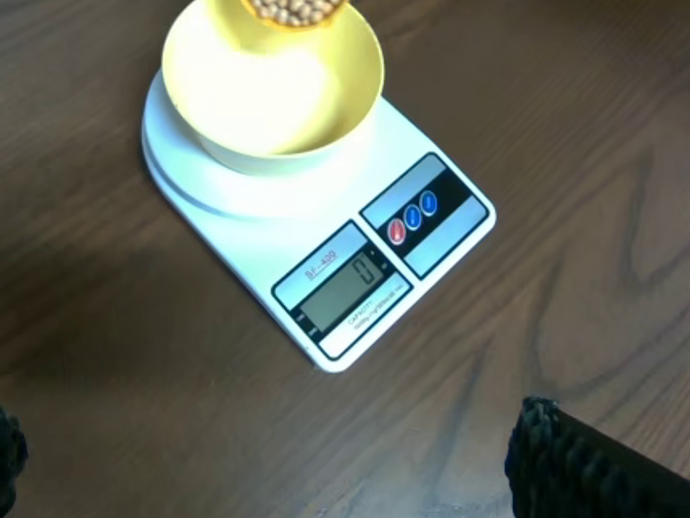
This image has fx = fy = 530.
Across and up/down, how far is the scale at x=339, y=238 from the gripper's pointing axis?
right: 4.1cm, down: 5.8cm
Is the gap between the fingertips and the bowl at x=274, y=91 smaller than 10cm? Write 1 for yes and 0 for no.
0
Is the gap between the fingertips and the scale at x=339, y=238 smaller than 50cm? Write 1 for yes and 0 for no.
1
